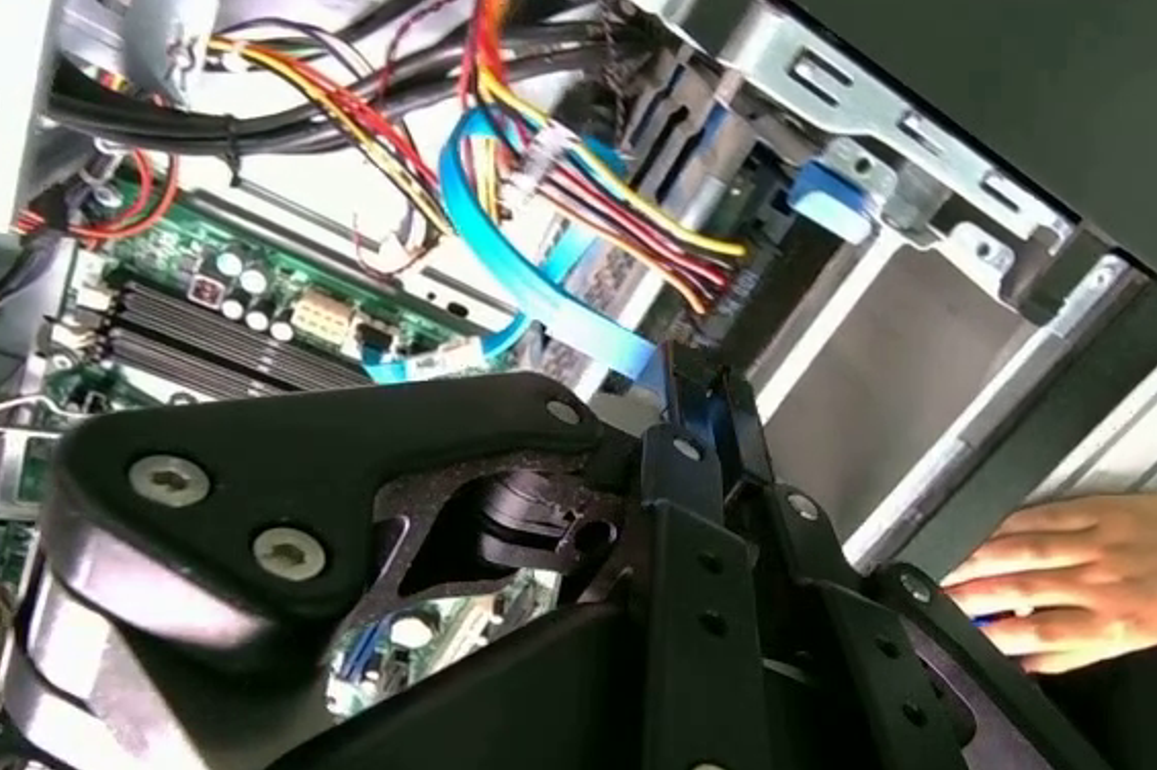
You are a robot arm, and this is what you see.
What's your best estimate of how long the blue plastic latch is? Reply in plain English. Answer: The longest measurement of the blue plastic latch is around 0.017 metres.
